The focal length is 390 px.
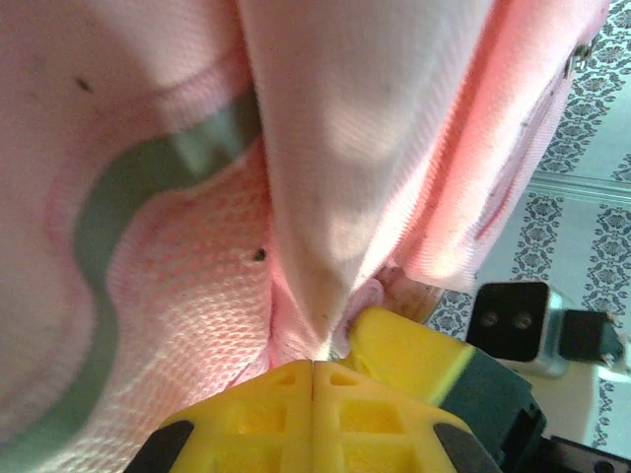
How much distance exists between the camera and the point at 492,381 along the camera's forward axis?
13.2 cm

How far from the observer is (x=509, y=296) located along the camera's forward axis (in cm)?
19.6

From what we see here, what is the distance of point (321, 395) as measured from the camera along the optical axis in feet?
0.240

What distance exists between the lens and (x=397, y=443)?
5.9 centimetres

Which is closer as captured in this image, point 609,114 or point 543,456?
point 543,456

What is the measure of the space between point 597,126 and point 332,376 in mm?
803

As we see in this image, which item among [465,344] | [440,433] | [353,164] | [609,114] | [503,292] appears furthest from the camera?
[609,114]

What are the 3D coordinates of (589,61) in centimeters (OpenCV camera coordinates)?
(41.0, -26.1, 56.2)

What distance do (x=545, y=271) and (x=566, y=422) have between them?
28.89 inches

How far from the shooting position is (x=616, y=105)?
0.617 meters

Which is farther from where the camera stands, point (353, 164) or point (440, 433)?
point (353, 164)

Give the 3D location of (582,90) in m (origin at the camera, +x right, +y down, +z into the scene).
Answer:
(0.436, -0.239, 0.611)

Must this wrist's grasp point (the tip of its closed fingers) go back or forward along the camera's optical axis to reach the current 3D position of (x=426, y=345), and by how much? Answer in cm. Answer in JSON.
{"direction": "forward", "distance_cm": 3.5}

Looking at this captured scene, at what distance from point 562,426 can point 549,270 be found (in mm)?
737

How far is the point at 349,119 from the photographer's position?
0.259ft

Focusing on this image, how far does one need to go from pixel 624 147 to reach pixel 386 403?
85.4 cm

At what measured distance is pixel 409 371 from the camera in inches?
4.89

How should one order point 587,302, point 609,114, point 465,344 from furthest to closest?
point 587,302 > point 609,114 > point 465,344

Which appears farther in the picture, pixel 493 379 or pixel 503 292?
pixel 503 292

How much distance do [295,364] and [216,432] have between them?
28mm

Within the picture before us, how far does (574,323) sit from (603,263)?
29.55 inches

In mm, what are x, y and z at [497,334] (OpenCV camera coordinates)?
(93, 47, 190)

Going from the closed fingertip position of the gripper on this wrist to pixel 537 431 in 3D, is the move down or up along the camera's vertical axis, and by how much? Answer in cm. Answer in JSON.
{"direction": "down", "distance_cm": 4.0}

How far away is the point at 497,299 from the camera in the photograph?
20.1cm

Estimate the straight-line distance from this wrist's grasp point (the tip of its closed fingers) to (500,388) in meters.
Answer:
0.079

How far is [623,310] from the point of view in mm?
725

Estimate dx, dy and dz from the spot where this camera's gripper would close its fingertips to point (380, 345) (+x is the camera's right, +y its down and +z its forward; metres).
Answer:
(0.023, 0.002, 0.038)
